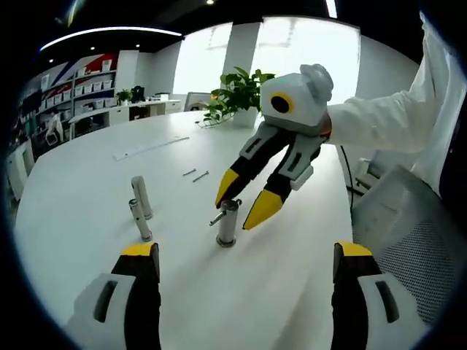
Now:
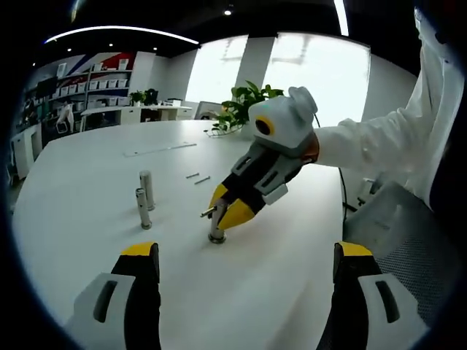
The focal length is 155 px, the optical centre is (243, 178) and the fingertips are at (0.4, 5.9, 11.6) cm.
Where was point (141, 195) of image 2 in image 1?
[136, 207]
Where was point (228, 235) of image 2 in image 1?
[238, 236]
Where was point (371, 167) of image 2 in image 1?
[378, 145]
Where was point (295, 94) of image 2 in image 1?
[309, 71]
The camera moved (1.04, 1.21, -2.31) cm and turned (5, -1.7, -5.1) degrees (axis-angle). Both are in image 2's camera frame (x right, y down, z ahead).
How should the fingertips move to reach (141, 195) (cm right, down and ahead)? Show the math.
Match in image 1: (136, 207)
Lens distortion: large, but it has little effect on this depth
Without the rotation = (136, 207) rotated by (-5, 1.7, 5.1) degrees = (138, 211)
Parallax in y = 211 − 195 = 16 px
Pixels from centre = 211 − 178 = 33 px
Depth = (focal length × move down − pixels from centre × move ahead) ÷ parallax = (155 × 1.21 − 33 × (-2.31)) ÷ 16 = (187.55 − (-76.23)) ÷ 16 = 263.78 ÷ 16 = 16.5 cm
Right of the camera ≈ -13.0 cm
Down from the camera ≈ 2.2 cm
From the fingertips = (right, down, depth) − fingertips = (-13.0, 2.2, 16.5) − (0.4, 5.9, 11.6) = (-13.4, -3.7, 4.9) cm
Between the fingers? no
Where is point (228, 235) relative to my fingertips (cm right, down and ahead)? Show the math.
Match in image 1: (238, 236)
Lens distortion: small
Without the rotation = (238, 236) rotated by (-5, 1.7, 5.1) degrees = (237, 251)
Parallax in y = 251 − 235 = 16 px
Pixels from centre = 251 − 178 = 73 px
Depth = (focal length × move down − pixels from centre × move ahead) ÷ parallax = (155 × 1.21 − 73 × (-2.31)) ÷ 16 = (187.55 − (-168.63)) ÷ 16 = 356.18 ÷ 16 = 22.3 cm
Right of the camera ≈ -2.3 cm
Down from the camera ≈ 8.6 cm
From the fingertips = (right, down, depth) − fingertips = (-2.3, 8.6, 22.3) − (0.4, 5.9, 11.6) = (-2.7, 2.7, 10.7) cm
Between the fingers? no
